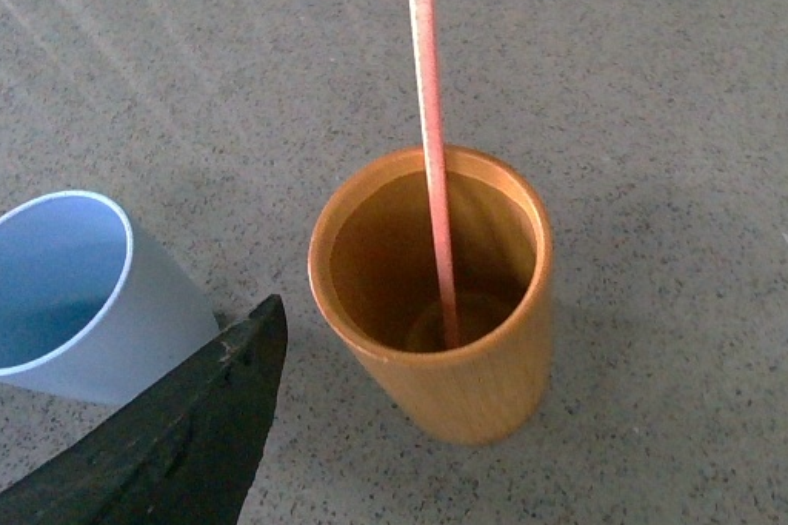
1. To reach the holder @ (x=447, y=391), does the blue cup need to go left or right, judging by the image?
right
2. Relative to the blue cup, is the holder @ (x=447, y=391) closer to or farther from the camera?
closer
